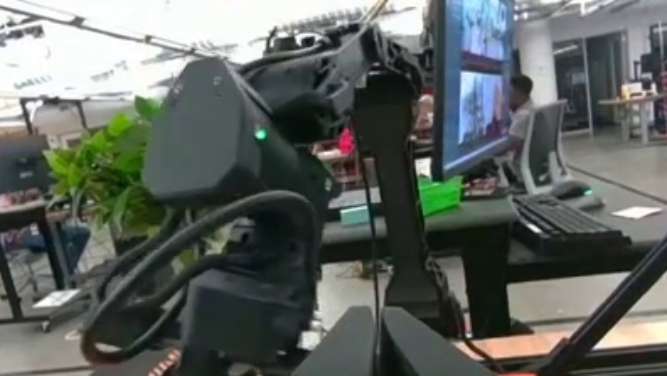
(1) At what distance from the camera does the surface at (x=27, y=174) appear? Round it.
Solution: 414 cm
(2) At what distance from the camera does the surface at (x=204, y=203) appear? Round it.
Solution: 26 cm
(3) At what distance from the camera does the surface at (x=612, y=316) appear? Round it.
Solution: 62 cm
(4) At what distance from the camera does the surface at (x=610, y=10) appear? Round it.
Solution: 454 cm
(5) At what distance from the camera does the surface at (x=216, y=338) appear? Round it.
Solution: 27 cm
